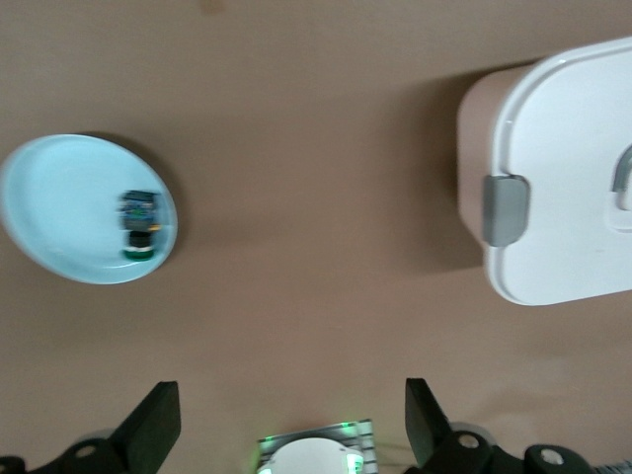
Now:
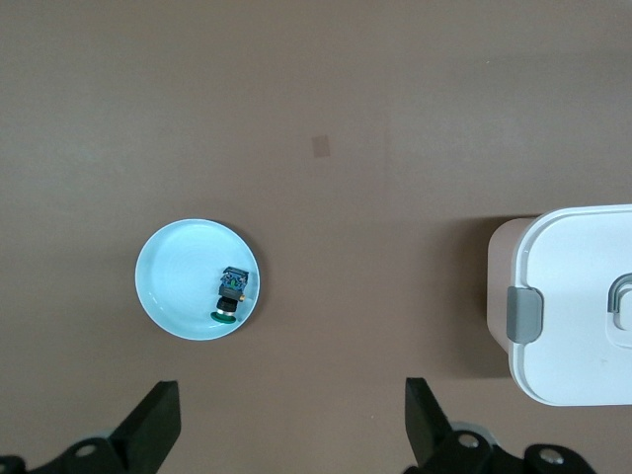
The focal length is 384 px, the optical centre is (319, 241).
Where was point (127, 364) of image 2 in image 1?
[46, 319]
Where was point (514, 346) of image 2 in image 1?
[492, 249]
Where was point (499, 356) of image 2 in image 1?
[472, 246]
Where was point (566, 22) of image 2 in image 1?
out of view
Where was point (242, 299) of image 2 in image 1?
[156, 228]
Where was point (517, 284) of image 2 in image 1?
[496, 172]
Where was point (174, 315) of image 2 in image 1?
[79, 258]
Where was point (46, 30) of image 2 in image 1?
out of view
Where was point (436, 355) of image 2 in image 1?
[402, 253]
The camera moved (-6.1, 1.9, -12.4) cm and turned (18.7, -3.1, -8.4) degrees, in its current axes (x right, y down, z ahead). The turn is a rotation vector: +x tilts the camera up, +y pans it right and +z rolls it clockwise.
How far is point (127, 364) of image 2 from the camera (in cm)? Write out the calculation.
In image 1: (46, 319)
Lens distortion: small
Without the rotation = (46, 319) rotated by (-18.7, 3.1, 8.4) degrees = (30, 412)
Parallax in x = 30 − 127 = -97 px
Pixels from centre = 30 − 319 = -289 px
Depth = (focal length × move right − pixels from centre × move ahead) / parallax = (384 × (-6.1) − (-289) × (-12.4)) / (-97) = (-2342.4 − 3583.6) / (-97) = -5926 / (-97) = 61.1 cm
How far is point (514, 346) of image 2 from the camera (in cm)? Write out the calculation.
In image 1: (492, 249)
Lens distortion: small
Without the rotation = (492, 249) rotated by (-18.7, 3.1, 8.4) degrees = (519, 412)
Parallax in y = 412 − 346 = 66 px
Pixels from centre = 412 − 241 = 171 px
Depth = (focal length × move down − pixels from centre × move ahead) / parallax = (384 × 1.9 − 171 × (-12.4)) / 66 = (729.6 − (-2120.4)) / 66 = 2850 / 66 = 43.2 cm
